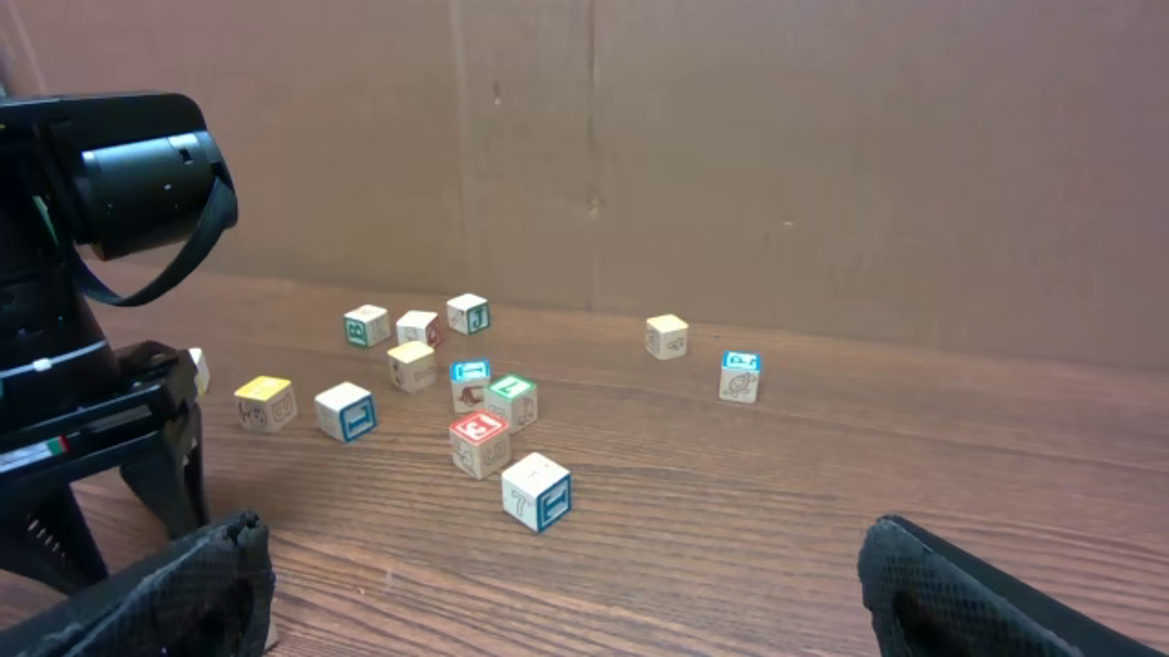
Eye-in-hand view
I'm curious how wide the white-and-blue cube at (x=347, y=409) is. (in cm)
4.3 centimeters
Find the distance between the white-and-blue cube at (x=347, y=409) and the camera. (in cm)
43.2 centimeters
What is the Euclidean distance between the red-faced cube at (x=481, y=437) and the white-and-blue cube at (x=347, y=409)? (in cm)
11.1 centimeters
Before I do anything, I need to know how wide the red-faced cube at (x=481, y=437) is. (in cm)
4.2 centimeters
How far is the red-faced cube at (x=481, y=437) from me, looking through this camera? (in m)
0.394 meters
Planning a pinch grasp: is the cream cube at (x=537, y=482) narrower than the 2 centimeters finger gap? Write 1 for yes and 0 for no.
0
